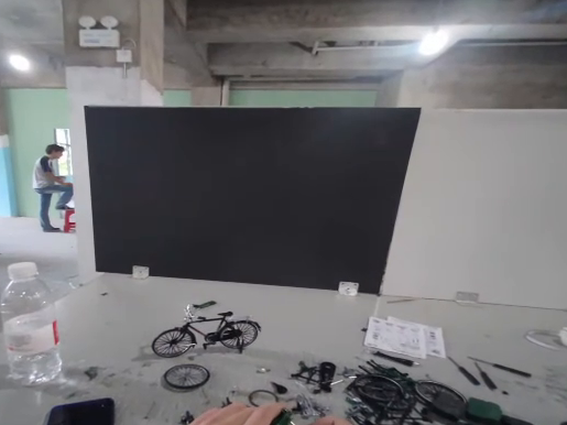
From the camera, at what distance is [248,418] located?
284mm

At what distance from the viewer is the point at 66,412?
44.0 centimetres

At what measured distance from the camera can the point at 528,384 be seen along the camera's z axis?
0.587 m

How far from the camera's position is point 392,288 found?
95.1 centimetres

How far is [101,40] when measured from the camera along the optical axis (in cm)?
187.9

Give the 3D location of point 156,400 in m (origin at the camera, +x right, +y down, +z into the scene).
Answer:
(-0.166, 0.328, 0.398)

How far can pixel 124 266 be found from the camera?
2.948 feet

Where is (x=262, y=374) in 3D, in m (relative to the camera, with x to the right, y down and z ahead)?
(-0.033, 0.328, 0.494)

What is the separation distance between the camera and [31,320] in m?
0.417

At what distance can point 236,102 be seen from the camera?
17.629 feet

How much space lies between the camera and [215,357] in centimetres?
53.0

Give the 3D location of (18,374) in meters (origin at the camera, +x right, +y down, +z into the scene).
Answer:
(-0.377, 0.307, 0.403)
